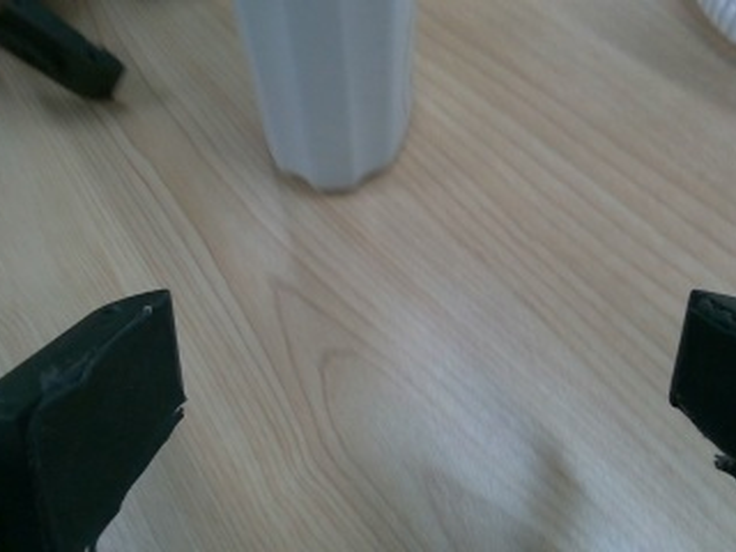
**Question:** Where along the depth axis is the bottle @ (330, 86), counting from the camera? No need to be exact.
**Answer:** Around 6in.

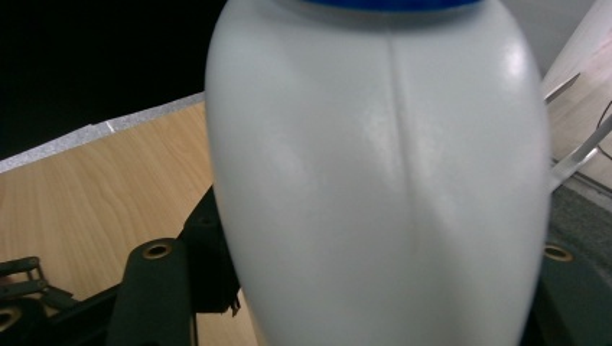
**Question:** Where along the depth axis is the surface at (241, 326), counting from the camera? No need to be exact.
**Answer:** Around 12in.

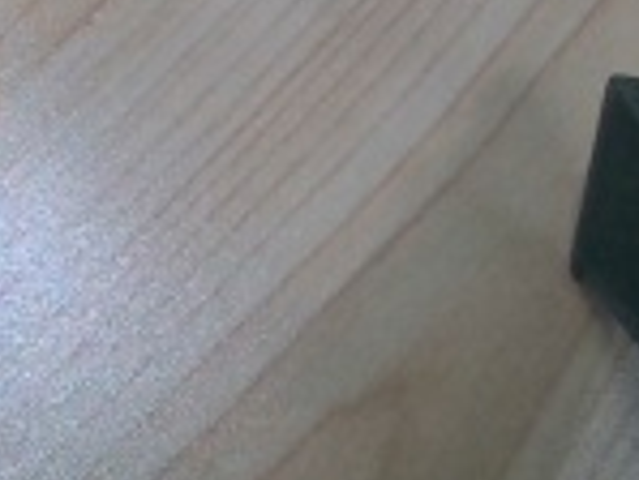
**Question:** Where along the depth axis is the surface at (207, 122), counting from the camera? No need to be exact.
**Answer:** Around 4in.

